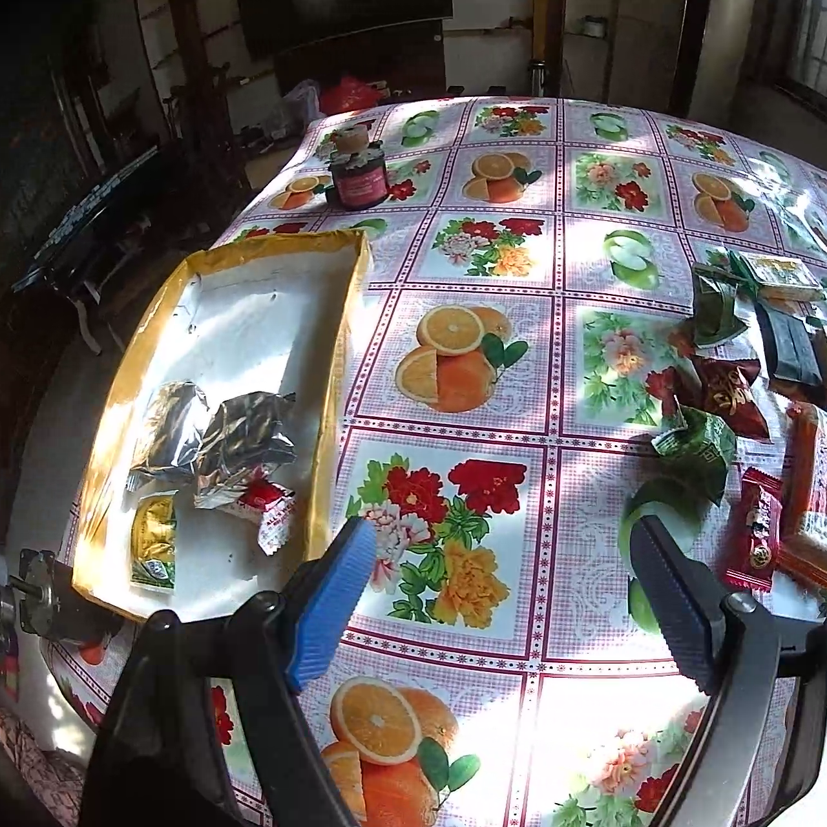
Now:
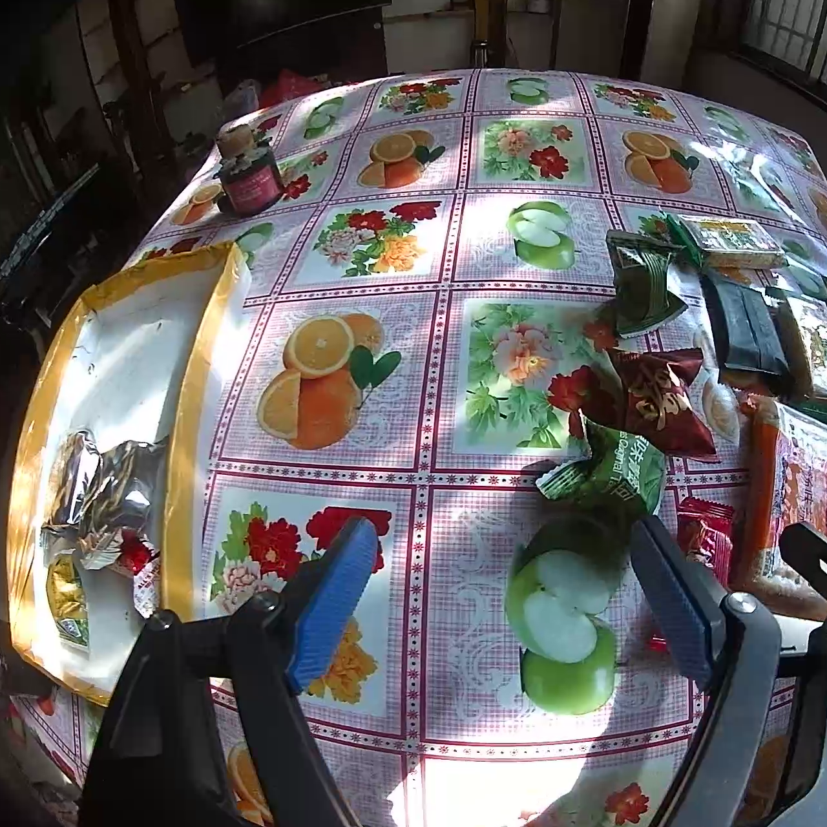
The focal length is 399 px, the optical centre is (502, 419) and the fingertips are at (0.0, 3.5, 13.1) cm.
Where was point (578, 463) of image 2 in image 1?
[678, 432]
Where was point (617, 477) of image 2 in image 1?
[707, 441]
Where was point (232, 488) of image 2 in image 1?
[370, 441]
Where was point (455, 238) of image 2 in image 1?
[562, 254]
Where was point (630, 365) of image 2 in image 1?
[709, 367]
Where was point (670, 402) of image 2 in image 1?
[740, 394]
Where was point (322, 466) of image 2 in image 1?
[463, 426]
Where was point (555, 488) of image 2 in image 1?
[664, 447]
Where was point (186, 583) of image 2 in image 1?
[324, 521]
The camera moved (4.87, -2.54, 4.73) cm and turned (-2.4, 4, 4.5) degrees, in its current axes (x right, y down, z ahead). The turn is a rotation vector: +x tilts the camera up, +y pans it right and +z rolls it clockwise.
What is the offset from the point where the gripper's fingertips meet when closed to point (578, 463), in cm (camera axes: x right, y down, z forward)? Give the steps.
Same point in image 1: (678, 432)
Lens distortion: too large to triangulate
Depth by eye ≈ 15.2 cm
Right of the camera = (x - centre x) × depth / focal length = (578 - 502) × 15.2 / 399 = 2.9 cm
Down from the camera = (y - centre y) × depth / focal length = (463 - 419) × 15.2 / 399 = 1.7 cm
From the fingertips = (right, down, depth) - fingertips = (2.9, 1.7, 15.2) - (0.0, 3.5, 13.1) = (2.9, -1.8, 2.1) cm
Would the fingertips close on that exact spot? no
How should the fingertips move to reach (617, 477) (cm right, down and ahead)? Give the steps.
Same point in image 1: (707, 441)
Lens distortion: noticeable, but triangulation still works here
Corrected for the turn = (707, 441) rotated by (2.4, -4, -4.5) degrees = (673, 409)
Shift in y = 409 - 477 = -68 px
Pixels from centre = 409 - 419 = -10 px
Depth = (focal length × move down - pixels from centre × move ahead) / shift = (399 × (-2.54) - (-10) × 4.73) / (-68) = (-1013.46 - (-47.3)) / (-68) = -966.16 / (-68) = 14.2 cm
Right of the camera ≈ 4.3 cm
Down from the camera ≈ 2.1 cm
From the fingertips = (right, down, depth) - fingertips = (4.3, 2.1, 14.2) - (0.0, 3.5, 13.1) = (4.3, -1.4, 1.1) cm
Would the fingertips close on that exact spot? maybe
